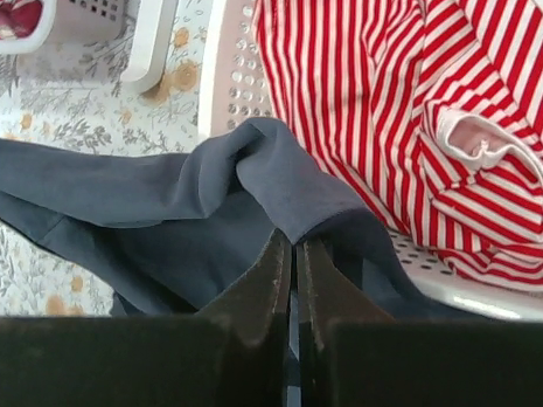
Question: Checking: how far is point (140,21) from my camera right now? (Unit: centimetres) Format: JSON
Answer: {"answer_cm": 44.8}

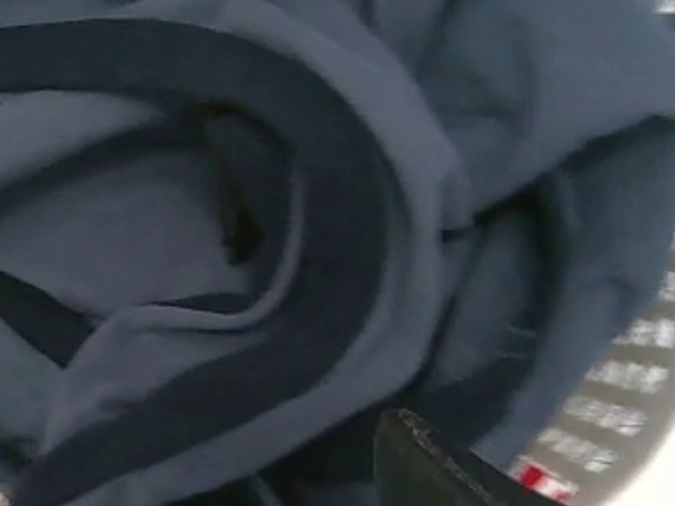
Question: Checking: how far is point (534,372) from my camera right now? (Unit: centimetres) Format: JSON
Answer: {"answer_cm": 21.5}

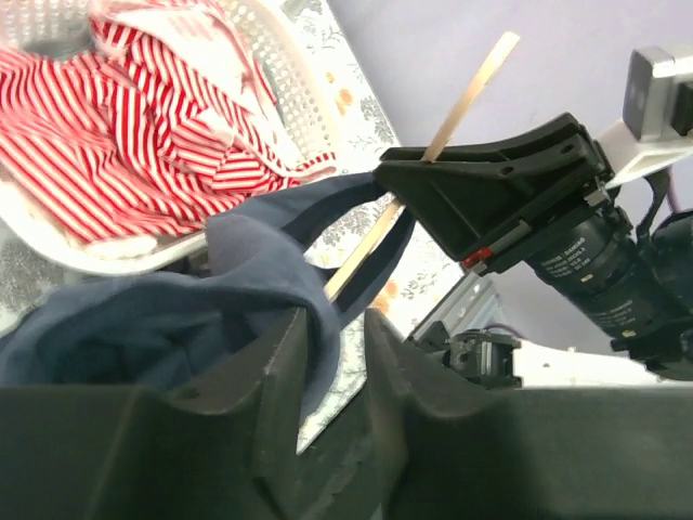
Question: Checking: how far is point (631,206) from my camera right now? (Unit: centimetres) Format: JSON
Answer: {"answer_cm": 60.9}

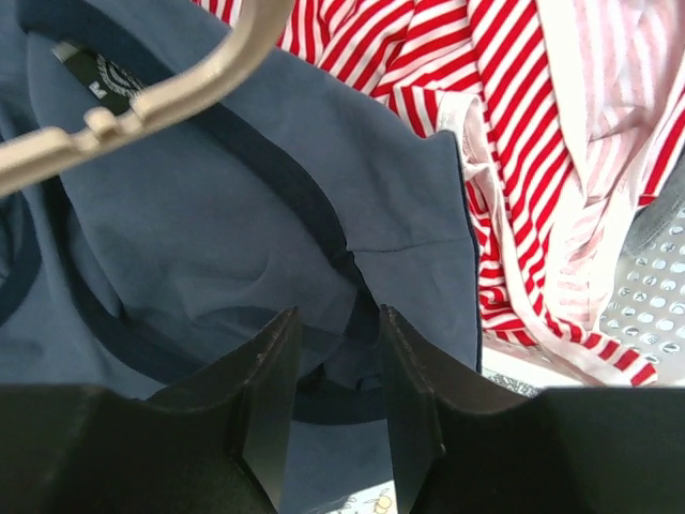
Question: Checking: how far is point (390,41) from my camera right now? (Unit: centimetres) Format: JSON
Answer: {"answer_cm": 19.9}

